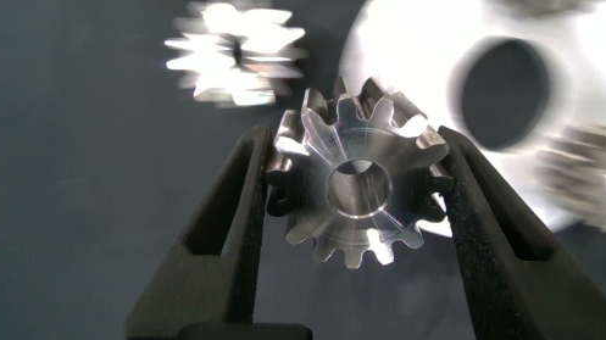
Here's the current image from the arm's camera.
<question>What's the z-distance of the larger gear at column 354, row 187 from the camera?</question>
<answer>Approximately 11.4 cm.</answer>
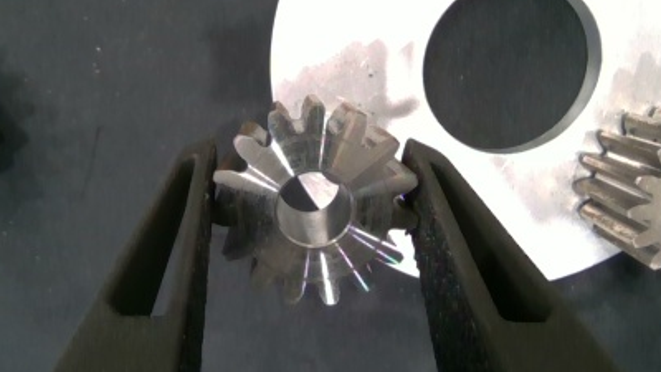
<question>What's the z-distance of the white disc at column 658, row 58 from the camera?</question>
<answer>Approximately 16.8 cm.</answer>
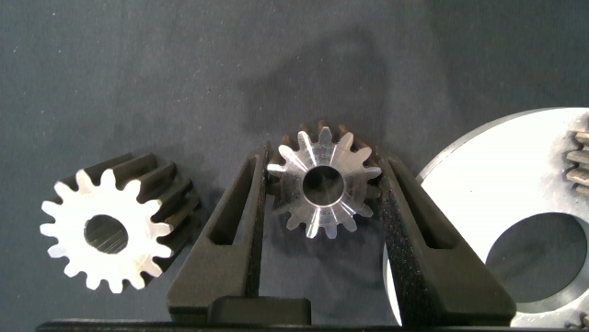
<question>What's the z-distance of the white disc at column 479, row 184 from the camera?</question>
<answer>Approximately 12.6 cm.</answer>
